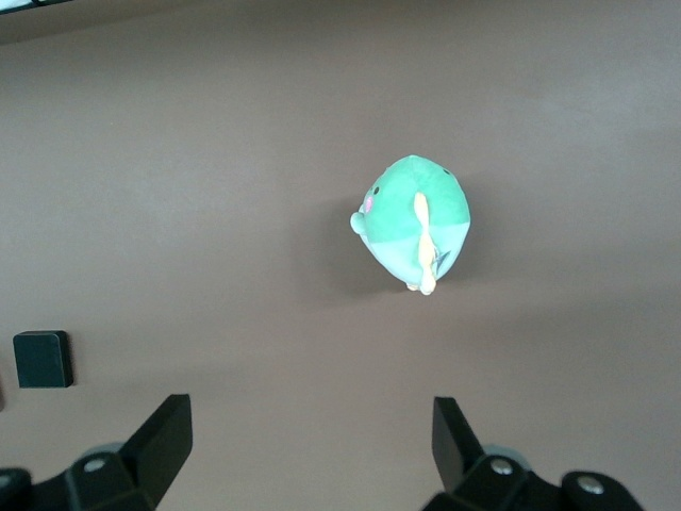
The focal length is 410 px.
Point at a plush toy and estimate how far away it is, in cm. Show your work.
Pixel: (412, 218)
Endpoints: (382, 264), (452, 174)
Span in pixels = √((452 − 382)² + (264 − 174)²) = 114 px
Physical span ≈ 10.9 cm
Distance from the camera = focal length × physical span / span in pixels = 410 × 10.9 / 114 = 39.2 cm
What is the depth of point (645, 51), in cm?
50.5
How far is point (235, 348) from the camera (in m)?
0.588
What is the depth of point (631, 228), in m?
0.529
